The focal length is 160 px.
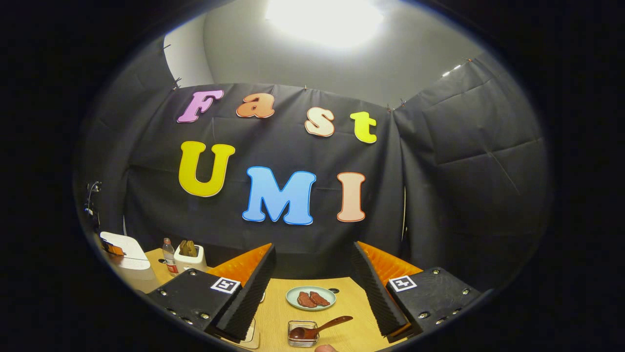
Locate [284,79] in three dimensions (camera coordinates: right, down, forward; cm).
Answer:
(-46.7, -186.3, 208.9)

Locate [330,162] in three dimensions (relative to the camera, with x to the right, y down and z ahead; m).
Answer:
(0.104, -0.103, 0.886)

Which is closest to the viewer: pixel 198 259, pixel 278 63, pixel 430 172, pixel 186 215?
pixel 198 259

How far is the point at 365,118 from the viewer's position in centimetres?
104.3

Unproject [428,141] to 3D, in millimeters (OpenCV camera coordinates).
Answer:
(677, -249, 710)

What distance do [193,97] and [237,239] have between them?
1.181m

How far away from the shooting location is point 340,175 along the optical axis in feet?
2.872

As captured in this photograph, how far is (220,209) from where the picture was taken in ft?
2.234

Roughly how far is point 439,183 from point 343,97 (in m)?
0.993

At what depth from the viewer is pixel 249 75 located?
6.937 feet

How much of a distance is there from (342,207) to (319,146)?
410mm

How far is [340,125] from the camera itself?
98.2 cm

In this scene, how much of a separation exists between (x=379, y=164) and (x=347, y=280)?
820mm

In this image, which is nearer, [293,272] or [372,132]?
[293,272]

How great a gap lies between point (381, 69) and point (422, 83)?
2.077ft

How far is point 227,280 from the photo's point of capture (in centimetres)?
6.4

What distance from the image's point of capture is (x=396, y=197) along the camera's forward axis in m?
0.857

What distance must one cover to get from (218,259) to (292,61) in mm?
2742

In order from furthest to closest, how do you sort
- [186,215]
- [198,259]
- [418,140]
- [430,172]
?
[418,140] > [430,172] > [186,215] > [198,259]

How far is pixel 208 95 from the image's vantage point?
2.611ft

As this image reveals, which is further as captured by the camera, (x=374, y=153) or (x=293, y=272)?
(x=374, y=153)

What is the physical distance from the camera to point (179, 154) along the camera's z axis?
0.648m

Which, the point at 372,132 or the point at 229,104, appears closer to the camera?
the point at 229,104
